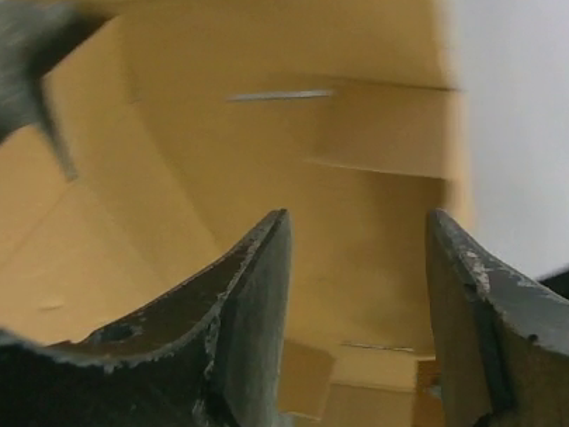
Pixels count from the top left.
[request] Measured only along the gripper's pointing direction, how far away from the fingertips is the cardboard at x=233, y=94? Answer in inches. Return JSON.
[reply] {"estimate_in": 4.6}
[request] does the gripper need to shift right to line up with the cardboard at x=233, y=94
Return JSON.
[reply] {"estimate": false}
